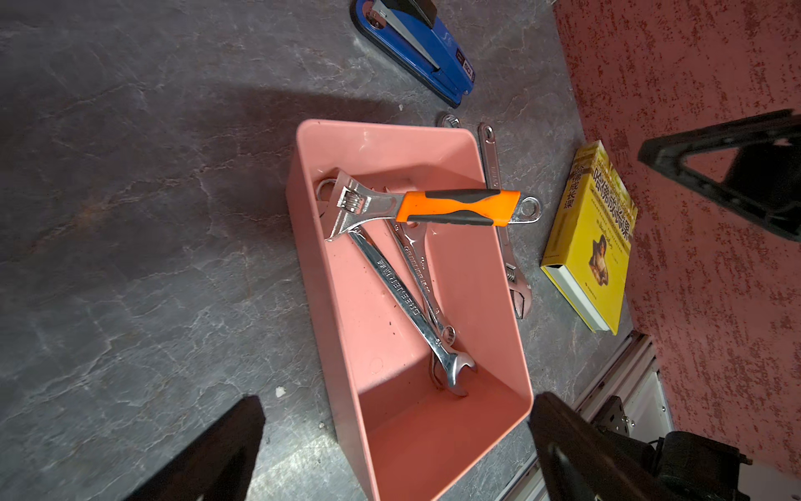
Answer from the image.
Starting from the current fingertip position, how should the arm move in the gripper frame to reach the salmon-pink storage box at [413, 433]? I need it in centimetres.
1.3 cm right, 15.0 cm down, 8.3 cm forward

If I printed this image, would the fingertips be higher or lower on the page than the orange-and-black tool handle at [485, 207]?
lower

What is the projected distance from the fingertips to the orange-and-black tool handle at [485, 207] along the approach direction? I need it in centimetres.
15.7 cm

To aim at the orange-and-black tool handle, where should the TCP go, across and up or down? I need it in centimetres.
7.2 cm right, 1.2 cm up

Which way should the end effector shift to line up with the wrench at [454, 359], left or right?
right

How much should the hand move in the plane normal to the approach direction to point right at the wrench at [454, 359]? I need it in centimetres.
5.5 cm right, 12.3 cm down

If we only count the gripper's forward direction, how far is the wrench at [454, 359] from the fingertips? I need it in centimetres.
13.3 cm

